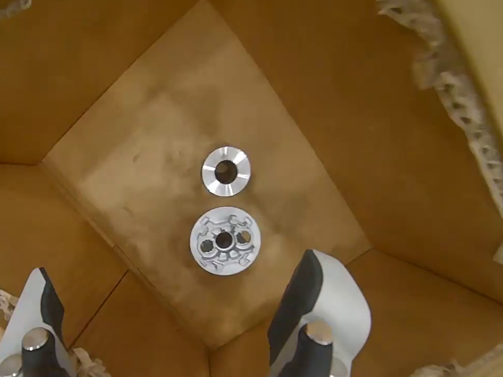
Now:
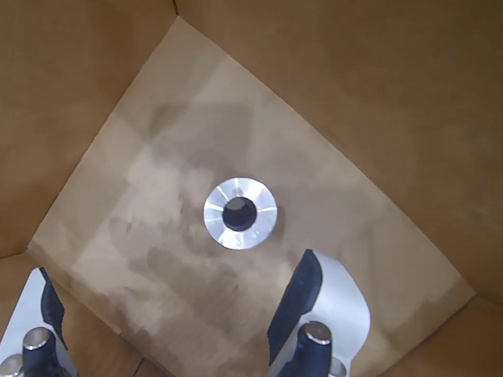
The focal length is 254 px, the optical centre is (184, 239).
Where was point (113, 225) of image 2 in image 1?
[121, 156]
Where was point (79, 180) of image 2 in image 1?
[98, 113]
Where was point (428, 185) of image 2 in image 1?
[347, 159]
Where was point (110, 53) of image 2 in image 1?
[153, 15]
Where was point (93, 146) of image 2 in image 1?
[116, 86]
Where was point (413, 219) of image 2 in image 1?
[339, 187]
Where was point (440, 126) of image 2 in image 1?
[354, 119]
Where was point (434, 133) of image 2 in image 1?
[351, 123]
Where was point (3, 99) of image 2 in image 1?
[78, 34]
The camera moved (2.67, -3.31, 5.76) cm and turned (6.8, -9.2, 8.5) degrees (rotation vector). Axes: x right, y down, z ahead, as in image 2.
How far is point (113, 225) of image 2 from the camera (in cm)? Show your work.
In image 1: (121, 156)
Lens distortion: small
Corrected for the turn = (121, 156) rotated by (-6.8, 9.2, -8.5) degrees = (155, 197)
Disparity in x = 155 - 113 = 42 px
Pixels from centre = 155 - 184 = -29 px
Depth = (focal length * move right - pixels from centre * move ahead) / disparity = (254 * 2.67 - (-29) * 5.76) / 42 = (678.18 - (-167.04)) / 42 = 845.22 / 42 = 20.1 cm
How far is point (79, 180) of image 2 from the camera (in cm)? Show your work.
In image 1: (98, 113)
Lens distortion: small
Corrected for the turn = (98, 113) rotated by (-6.8, 9.2, -8.5) degrees = (130, 163)
Disparity in x = 130 - 79 = 51 px
Pixels from centre = 130 - 184 = -54 px
Depth = (focal length * move right - pixels from centre * move ahead) / disparity = (254 * 2.67 - (-54) * 5.76) / 51 = (678.18 - (-311.04)) / 51 = 989.22 / 51 = 19.4 cm
